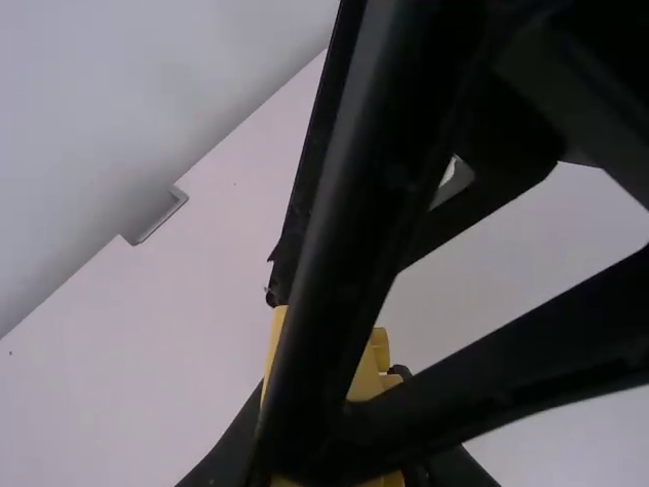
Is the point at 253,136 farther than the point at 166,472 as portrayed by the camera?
Yes

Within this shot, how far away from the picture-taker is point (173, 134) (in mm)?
388

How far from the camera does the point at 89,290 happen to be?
0.345 meters

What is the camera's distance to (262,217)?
341 mm

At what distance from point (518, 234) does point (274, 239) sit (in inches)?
7.17

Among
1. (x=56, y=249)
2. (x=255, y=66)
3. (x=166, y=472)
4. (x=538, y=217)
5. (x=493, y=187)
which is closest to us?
(x=493, y=187)

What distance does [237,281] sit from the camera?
1.025ft

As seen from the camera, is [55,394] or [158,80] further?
[158,80]

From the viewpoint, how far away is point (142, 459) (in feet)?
0.840

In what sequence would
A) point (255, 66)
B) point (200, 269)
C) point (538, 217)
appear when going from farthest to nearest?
point (255, 66) > point (200, 269) > point (538, 217)

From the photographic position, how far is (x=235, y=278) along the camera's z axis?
0.314 meters

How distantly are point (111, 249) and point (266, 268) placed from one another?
0.159m

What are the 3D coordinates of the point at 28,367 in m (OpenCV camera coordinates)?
(-0.233, 0.097, 0.316)

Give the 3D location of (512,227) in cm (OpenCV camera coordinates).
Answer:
(13.4, -1.1, 28.0)

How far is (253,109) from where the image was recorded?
17.35 inches

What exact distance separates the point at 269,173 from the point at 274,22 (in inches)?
6.51

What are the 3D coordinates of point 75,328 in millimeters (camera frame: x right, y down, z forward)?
(-202, 69, 327)

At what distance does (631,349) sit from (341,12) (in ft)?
0.271

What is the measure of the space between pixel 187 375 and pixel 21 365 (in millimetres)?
151

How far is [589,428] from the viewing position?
0.683 ft

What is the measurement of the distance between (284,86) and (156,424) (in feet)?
1.116

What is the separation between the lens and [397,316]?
26.6 centimetres
